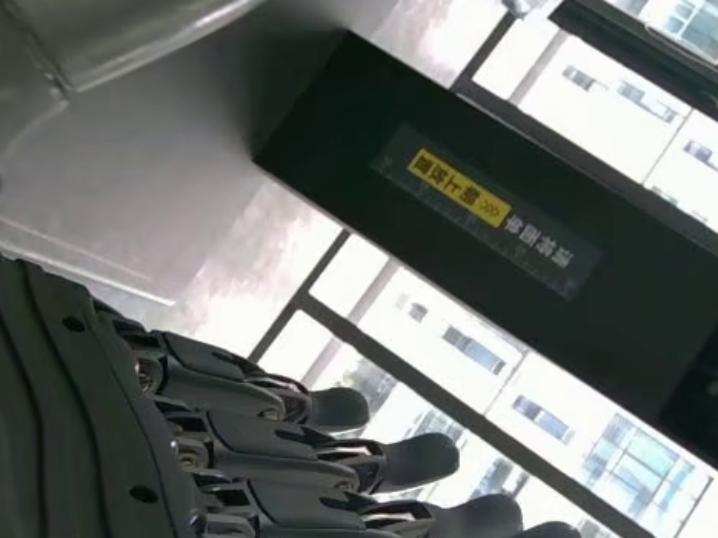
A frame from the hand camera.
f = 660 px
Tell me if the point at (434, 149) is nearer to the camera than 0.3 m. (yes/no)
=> No.
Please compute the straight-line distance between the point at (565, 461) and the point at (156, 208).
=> About 1.960 m.
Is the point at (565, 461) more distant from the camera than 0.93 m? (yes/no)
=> Yes.
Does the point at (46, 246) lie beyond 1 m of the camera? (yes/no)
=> No.
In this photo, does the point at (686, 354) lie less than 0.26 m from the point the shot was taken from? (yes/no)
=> No.
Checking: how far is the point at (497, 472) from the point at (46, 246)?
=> About 1.997 m.
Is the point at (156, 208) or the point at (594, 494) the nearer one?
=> The point at (156, 208).
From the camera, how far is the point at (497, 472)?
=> About 2.193 m.
